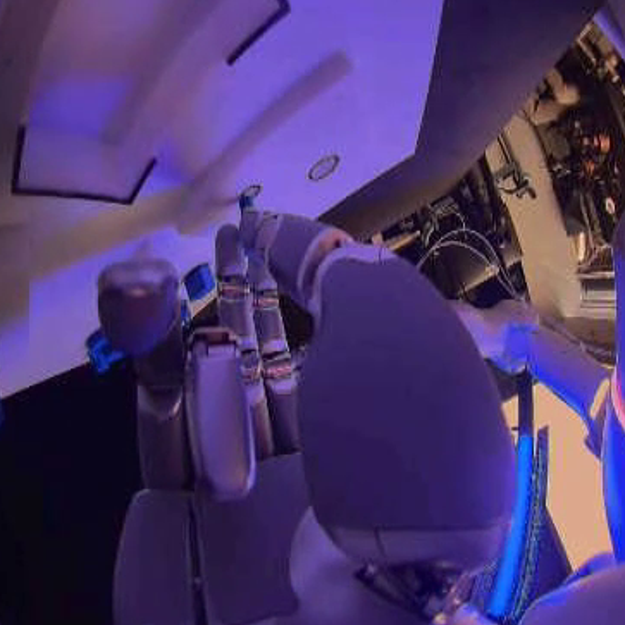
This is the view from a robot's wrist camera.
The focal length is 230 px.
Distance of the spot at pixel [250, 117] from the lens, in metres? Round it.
roughly 0.08 m

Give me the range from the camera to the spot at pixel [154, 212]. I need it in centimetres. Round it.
roughly 9 cm

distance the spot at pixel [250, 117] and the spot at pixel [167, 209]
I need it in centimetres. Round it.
roughly 6 cm

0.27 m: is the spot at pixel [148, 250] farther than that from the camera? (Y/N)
N

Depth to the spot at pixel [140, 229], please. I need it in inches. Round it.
roughly 4 in

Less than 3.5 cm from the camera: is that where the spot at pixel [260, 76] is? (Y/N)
N

